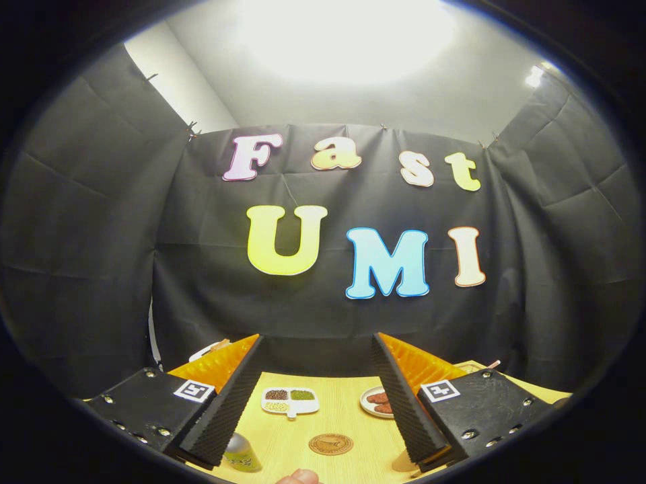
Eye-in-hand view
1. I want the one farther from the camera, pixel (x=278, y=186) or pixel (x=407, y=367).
pixel (x=278, y=186)
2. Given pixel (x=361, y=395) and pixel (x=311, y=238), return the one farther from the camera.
pixel (x=311, y=238)
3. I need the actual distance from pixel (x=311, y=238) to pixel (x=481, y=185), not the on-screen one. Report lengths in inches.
36.0 inches
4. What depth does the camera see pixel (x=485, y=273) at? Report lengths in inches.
29.7 inches
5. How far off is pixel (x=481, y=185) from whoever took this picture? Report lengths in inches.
34.6 inches
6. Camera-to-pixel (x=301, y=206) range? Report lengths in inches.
33.0 inches
